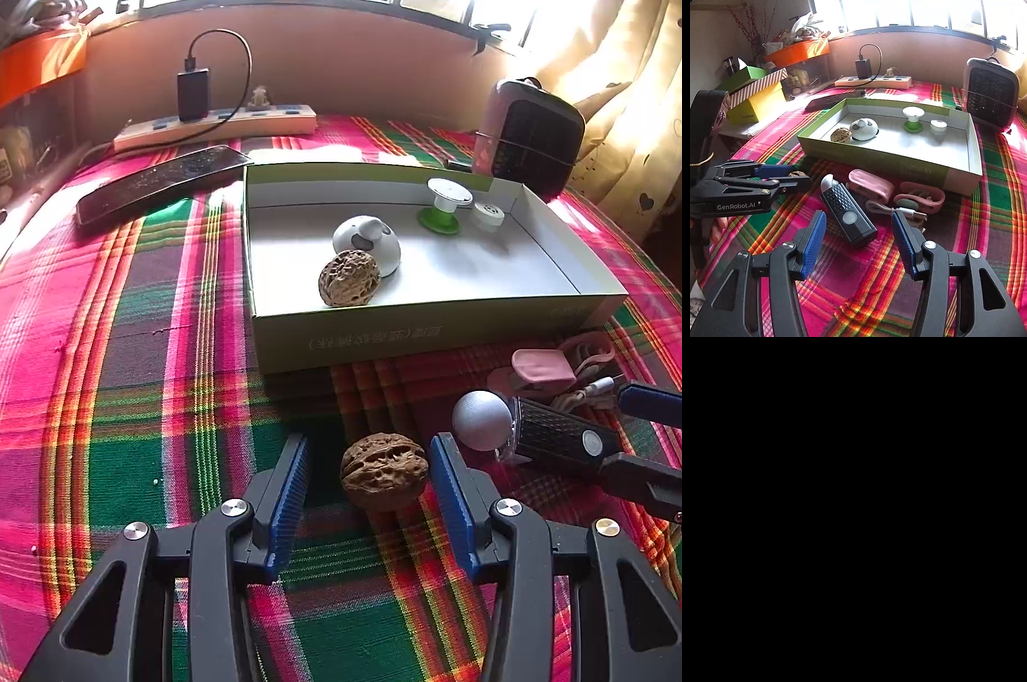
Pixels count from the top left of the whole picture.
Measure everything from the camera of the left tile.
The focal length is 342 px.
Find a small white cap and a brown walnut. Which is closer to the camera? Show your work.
Small white cap: at (489, 217), depth ~ 23.7 cm
Brown walnut: at (384, 473), depth ~ 10.4 cm
Comparison: 10.4 < 23.7
Closer: brown walnut
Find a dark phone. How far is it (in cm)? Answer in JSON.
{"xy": [159, 181], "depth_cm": 21.4}
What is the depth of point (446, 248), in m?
0.224
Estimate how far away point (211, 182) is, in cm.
23.4
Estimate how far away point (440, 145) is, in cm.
41.6
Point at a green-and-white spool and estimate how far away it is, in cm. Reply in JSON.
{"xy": [445, 206], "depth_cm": 22.1}
